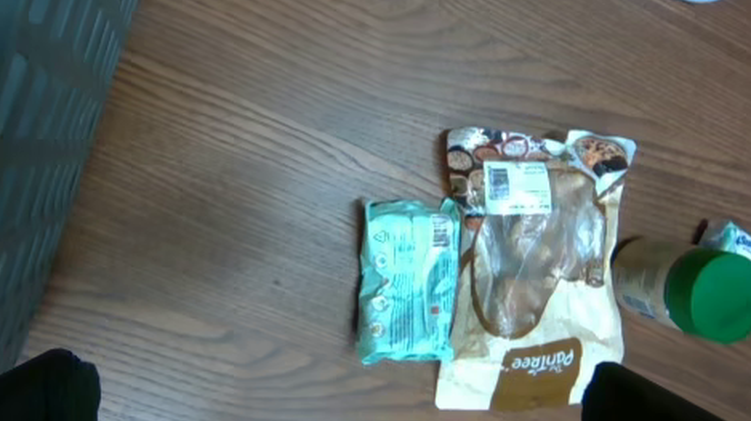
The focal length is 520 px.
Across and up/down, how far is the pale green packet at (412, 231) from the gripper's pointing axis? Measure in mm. 54 millimetres right and 117 millimetres down
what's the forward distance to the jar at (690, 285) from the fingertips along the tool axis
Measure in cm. About 23.0 centimetres
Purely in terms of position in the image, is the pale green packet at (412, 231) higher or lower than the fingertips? Higher
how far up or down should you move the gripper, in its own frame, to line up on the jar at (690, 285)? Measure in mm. 144 millimetres down
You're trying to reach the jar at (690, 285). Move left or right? Right
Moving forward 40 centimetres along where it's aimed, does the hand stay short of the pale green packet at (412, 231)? No
